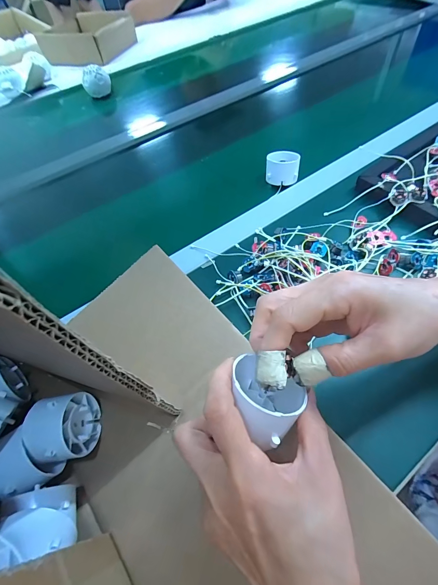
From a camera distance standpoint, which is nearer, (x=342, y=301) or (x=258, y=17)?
(x=342, y=301)

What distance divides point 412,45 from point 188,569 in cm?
136.2

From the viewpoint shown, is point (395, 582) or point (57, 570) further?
point (395, 582)

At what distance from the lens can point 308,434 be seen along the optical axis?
0.175 m

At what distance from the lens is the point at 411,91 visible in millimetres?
1166

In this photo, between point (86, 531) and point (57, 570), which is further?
point (86, 531)

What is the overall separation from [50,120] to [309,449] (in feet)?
3.027

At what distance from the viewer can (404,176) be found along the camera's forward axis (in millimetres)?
451

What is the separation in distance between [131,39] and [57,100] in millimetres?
406

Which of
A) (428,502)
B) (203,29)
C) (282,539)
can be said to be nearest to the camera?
(282,539)

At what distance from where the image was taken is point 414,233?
15.13 inches

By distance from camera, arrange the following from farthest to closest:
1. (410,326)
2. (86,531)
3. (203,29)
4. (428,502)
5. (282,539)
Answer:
1. (203,29)
2. (428,502)
3. (86,531)
4. (410,326)
5. (282,539)

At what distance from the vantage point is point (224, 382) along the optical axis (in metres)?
0.173

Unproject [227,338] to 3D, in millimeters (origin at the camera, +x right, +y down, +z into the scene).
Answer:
(8, 40, 263)

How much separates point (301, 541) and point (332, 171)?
49.4cm

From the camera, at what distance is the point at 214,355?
262mm

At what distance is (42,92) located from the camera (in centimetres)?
72.7

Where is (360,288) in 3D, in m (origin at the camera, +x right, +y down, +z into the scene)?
(0.077, -0.002, 0.163)

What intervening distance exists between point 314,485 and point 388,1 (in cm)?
150.2

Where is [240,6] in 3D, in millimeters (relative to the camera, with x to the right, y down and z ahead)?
(84, -1144, 1197)

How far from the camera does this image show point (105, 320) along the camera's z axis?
0.309 metres

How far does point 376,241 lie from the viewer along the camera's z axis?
37.1cm

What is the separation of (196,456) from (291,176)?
1.355 feet
